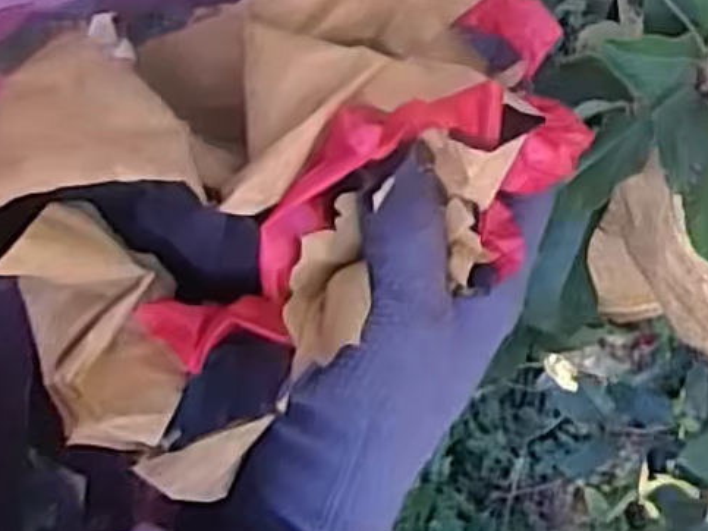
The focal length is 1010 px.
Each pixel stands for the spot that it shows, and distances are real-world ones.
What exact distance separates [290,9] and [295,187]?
5.8cm

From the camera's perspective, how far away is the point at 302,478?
33.1 centimetres

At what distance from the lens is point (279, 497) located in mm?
334

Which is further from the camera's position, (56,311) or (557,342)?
(557,342)

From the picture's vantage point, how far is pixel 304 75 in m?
0.30

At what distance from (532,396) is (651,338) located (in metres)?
0.21

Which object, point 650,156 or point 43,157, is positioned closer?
point 43,157

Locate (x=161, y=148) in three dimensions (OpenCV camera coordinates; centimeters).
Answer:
(-5.1, -3.2, 28.0)

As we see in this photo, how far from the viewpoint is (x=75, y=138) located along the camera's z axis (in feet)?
0.88

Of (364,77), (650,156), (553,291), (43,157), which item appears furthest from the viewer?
(553,291)

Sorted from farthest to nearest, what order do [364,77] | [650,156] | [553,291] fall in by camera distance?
[553,291] → [650,156] → [364,77]

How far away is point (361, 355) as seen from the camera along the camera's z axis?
0.31 m

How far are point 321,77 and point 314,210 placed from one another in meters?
0.04

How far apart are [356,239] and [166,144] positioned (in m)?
0.07

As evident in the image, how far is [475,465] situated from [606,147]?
4.343ft

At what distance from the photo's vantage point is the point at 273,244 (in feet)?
0.96

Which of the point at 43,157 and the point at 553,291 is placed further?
the point at 553,291

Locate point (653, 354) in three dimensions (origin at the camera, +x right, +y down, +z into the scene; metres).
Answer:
(0.457, 0.137, 1.523)

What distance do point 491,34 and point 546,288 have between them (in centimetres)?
15.1

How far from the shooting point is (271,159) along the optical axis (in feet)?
0.93

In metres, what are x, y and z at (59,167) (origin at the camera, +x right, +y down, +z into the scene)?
(-0.071, -0.025, 0.260)

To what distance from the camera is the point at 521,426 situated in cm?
161.0

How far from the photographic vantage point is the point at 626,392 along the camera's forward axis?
126.4 centimetres
